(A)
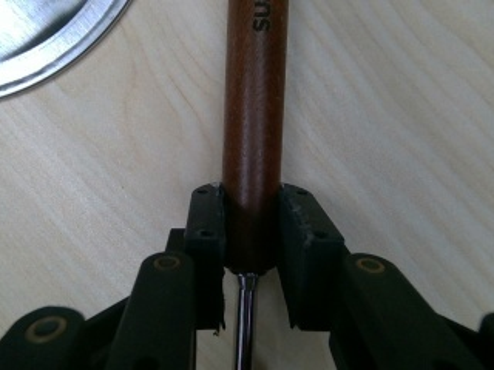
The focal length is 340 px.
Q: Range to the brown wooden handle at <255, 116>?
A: around 8.3 cm
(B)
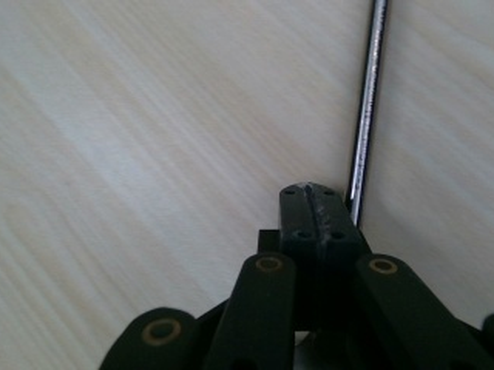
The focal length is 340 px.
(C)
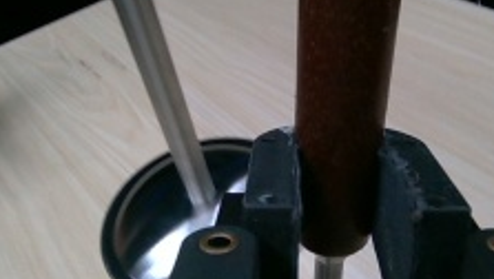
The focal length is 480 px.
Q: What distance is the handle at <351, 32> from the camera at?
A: around 7.8 cm
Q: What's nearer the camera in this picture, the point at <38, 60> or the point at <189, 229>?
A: the point at <189, 229>
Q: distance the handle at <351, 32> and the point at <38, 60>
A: around 52.4 cm
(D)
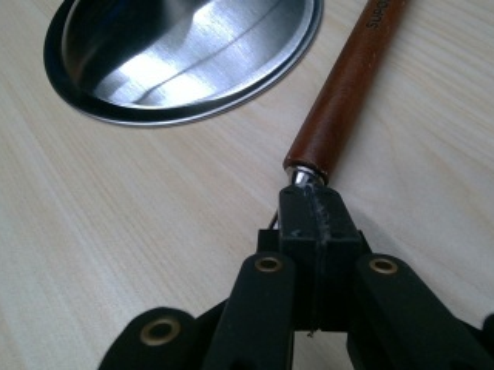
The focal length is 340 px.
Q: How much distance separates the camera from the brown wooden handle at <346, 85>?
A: around 11.3 cm
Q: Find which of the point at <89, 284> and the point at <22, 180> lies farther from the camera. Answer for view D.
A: the point at <22, 180>
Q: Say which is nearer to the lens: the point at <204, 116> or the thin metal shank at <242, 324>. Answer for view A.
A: the thin metal shank at <242, 324>
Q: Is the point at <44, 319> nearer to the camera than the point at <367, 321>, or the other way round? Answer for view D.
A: the point at <367, 321>
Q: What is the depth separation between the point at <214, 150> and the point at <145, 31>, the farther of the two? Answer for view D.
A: around 3.8 cm
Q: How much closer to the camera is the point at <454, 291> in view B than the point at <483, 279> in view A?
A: 2.1 cm
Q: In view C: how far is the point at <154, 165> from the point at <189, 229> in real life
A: around 7.3 cm
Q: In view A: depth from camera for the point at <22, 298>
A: around 11.0 cm
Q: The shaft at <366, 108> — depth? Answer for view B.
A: around 10.8 cm
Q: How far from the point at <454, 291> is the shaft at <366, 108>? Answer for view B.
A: around 6.6 cm
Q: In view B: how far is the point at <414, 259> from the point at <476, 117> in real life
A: around 5.0 cm
